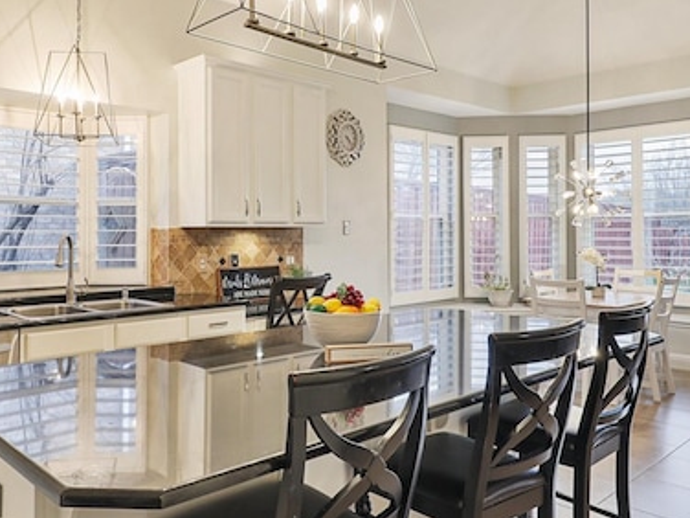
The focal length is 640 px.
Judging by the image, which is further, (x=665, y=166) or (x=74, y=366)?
(x=665, y=166)

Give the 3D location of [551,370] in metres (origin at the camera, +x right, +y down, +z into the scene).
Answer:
(0.70, 0.38, 2.33)

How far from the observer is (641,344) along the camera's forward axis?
2.45 m

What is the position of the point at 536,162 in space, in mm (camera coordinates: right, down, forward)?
(2115, -1093, 7496)

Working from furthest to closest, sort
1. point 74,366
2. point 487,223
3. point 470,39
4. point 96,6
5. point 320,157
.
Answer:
1. point 487,223
2. point 470,39
3. point 320,157
4. point 96,6
5. point 74,366

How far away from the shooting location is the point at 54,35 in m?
3.59

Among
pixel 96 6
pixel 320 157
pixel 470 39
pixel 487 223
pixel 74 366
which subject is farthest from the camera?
pixel 487 223

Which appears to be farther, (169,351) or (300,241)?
(300,241)

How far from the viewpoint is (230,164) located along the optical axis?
425cm

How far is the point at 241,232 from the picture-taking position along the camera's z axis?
4.76m

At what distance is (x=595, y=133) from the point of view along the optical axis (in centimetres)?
727

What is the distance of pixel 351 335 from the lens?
238 cm

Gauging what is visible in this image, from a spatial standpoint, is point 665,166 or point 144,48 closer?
point 144,48

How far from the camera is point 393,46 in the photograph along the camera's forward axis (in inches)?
226

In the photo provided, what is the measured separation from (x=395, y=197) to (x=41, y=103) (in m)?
3.75

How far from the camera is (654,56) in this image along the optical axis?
6388 mm

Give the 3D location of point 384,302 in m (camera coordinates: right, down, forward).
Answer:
(0.34, 0.39, 6.05)

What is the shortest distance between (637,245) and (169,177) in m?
5.02

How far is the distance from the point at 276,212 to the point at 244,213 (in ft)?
0.97

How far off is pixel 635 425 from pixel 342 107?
3.23 metres

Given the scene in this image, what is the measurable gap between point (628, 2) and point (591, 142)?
1.88 meters

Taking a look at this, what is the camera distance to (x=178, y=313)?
12.1 ft

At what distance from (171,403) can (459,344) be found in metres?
1.35
